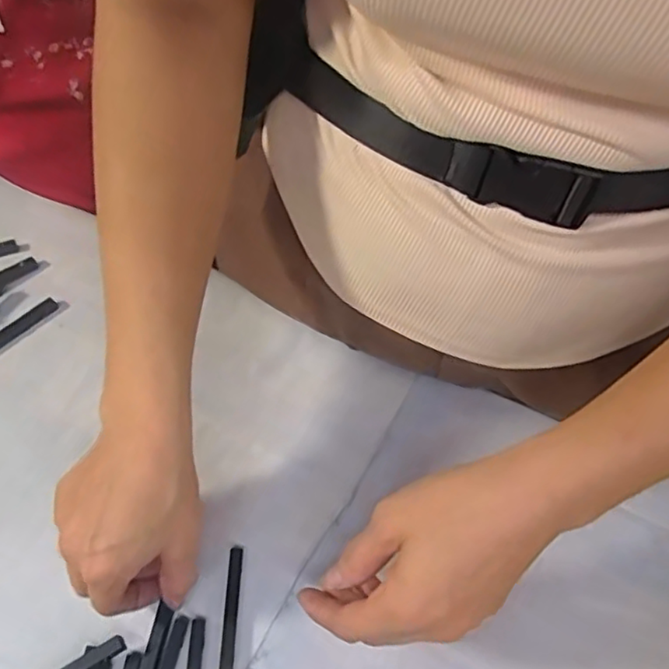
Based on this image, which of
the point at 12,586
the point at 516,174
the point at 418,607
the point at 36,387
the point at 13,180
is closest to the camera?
the point at 418,607

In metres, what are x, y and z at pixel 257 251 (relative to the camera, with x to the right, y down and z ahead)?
(-0.057, -0.056, 0.440)

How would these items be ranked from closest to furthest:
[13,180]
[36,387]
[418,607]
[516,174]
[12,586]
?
[418,607], [516,174], [12,586], [36,387], [13,180]

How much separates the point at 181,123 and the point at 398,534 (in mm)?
216

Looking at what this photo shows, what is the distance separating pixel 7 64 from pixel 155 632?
15.26 inches

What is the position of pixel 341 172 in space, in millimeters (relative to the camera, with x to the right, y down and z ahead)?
(1, -83, 342)

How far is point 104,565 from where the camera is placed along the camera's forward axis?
0.930 ft

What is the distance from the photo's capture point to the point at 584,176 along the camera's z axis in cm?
28.5

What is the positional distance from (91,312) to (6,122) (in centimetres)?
15.2

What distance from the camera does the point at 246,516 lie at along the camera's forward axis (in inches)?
15.13

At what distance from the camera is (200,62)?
12.01 inches

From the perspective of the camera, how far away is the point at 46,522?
370 millimetres

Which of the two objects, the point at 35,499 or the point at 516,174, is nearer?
the point at 516,174

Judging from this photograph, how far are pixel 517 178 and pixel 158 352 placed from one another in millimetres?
183

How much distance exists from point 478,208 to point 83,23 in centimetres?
30.4

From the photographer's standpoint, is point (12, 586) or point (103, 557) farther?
point (12, 586)

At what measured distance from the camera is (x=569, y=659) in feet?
1.16

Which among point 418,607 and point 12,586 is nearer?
point 418,607

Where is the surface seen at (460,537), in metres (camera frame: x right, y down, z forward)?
(0.051, 0.086, 0.261)

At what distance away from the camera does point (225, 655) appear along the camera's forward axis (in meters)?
0.34

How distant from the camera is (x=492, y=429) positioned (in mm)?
423

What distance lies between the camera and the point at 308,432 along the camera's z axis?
0.43 meters
